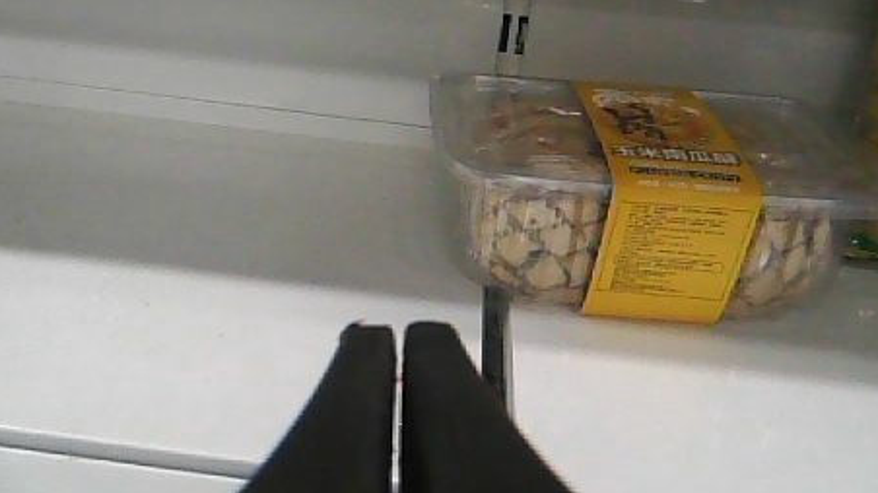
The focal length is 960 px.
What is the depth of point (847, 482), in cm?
42.1
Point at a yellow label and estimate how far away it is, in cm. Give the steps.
Position in the image: (684, 204)
Edge pixels: (611, 203), (760, 197)
Apparent span = sqrt((760 - 611)^2 + (203 - 197)^2) = 149 px
Real span: about 7.1 cm
Depth = focal length * real span / apparent span = 960 * 7.1 / 149 = 45.7 cm
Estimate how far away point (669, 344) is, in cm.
50.2
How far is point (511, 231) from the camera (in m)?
0.497
